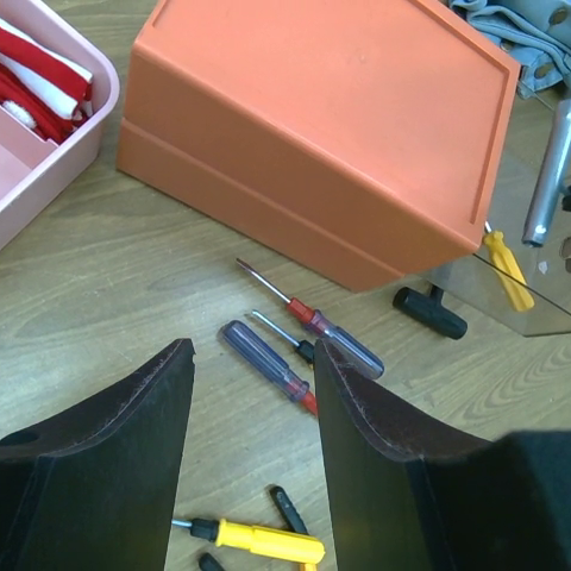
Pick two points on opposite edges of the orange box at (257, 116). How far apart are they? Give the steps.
Physical span ~ 24.1 cm
Opposite edges: (126, 90), (499, 166)
Span in the image = sqrt((499 - 126)**2 + (166 - 90)**2) = 381 px
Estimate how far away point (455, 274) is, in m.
0.345
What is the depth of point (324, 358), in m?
0.124
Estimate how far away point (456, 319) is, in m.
0.435
